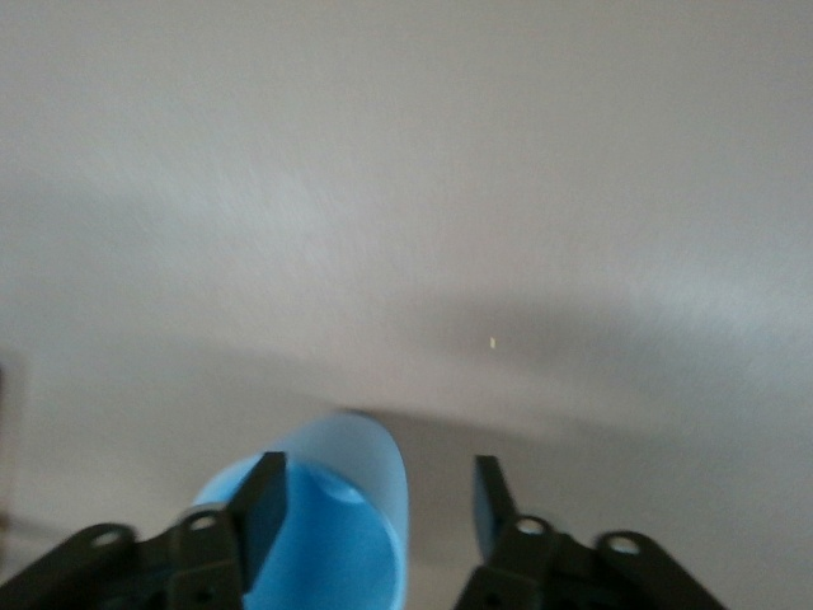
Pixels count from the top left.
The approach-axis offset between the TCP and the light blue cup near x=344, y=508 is 96 millimeters.
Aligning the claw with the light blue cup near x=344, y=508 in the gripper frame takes 25 millimeters left and 54 millimeters down.
